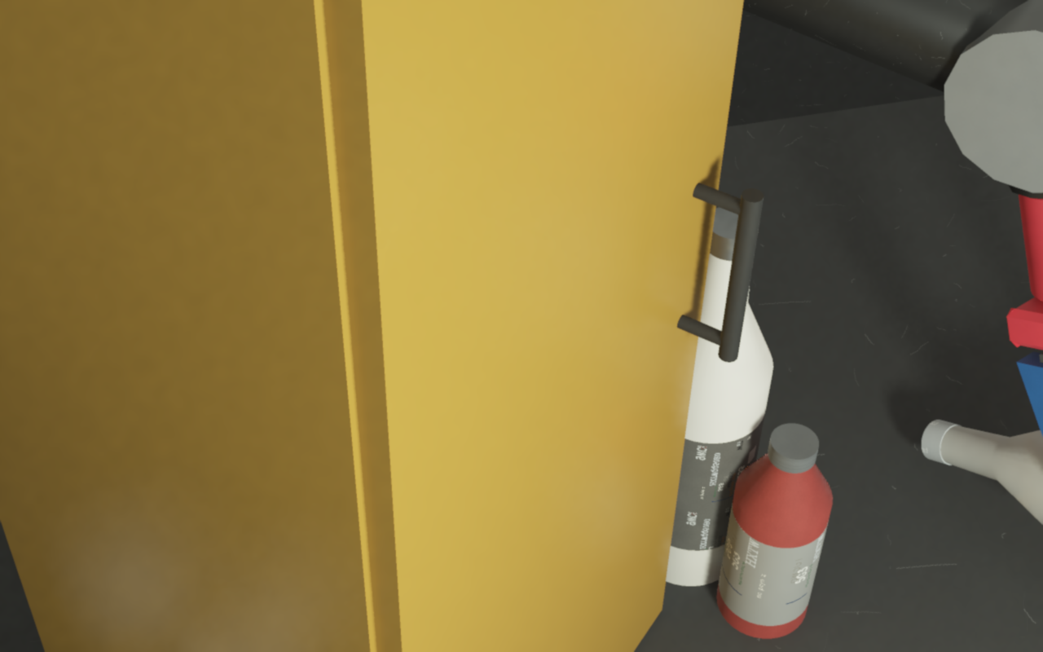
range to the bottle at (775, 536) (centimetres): 99.9
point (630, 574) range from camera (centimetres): 97.6
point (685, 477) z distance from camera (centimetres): 102.7
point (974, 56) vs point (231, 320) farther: point (974, 56)
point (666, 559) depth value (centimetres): 104.3
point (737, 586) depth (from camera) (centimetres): 105.2
